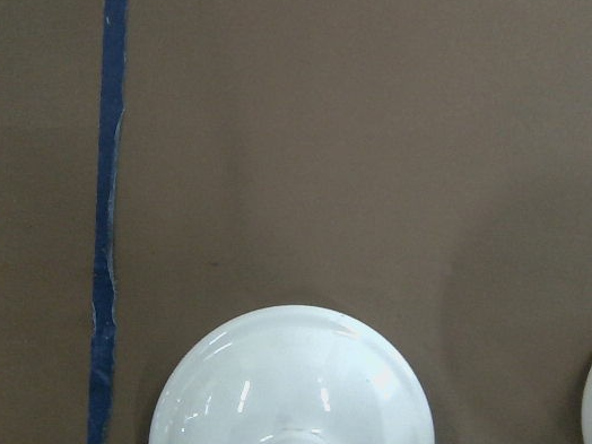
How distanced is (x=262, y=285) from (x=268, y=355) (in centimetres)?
3.0

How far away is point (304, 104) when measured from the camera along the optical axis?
0.703ft

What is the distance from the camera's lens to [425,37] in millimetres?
217

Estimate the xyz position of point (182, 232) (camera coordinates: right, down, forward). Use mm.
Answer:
(-45, 4, 210)

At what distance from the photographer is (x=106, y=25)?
0.700ft

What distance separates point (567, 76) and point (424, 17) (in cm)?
6.4

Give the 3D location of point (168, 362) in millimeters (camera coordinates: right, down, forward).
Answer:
(-50, 56, 208)

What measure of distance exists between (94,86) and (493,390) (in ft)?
0.664

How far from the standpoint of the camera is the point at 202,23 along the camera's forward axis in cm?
21.4

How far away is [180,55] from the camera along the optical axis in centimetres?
21.4

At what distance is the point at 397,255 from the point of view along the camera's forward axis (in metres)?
0.213

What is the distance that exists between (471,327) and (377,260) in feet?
0.153

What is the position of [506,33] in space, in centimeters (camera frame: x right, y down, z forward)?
(8.7, -7.8, 21.9)

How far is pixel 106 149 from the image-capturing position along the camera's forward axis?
21.1cm

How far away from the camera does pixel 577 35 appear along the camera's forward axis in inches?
8.65

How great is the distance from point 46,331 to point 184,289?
56 mm

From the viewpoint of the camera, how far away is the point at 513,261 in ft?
0.704

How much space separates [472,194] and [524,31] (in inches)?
2.83
